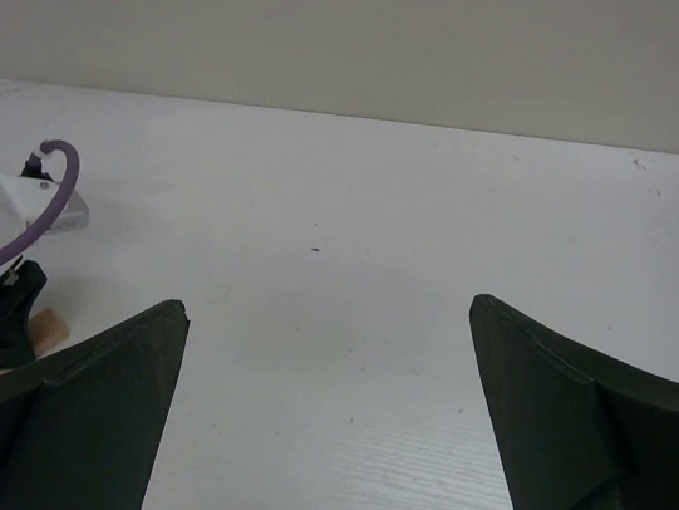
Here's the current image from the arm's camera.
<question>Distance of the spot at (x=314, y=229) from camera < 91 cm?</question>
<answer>yes</answer>
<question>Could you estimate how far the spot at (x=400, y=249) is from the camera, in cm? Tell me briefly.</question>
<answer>In this image, the depth of the spot at (x=400, y=249) is roughly 48.0 cm.</answer>
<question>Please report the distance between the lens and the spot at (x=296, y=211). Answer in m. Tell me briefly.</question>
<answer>The spot at (x=296, y=211) has a depth from the camera of 0.509 m.</answer>
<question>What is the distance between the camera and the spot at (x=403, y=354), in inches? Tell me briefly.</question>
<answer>The spot at (x=403, y=354) is at a depth of 16.6 in.</answer>
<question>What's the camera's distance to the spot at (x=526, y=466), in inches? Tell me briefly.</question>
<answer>The distance between the lens and the spot at (x=526, y=466) is 4.1 in.</answer>
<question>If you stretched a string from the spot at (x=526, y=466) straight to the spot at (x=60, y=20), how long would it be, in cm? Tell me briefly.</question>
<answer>The spot at (x=526, y=466) and the spot at (x=60, y=20) are 63.7 cm apart.</answer>
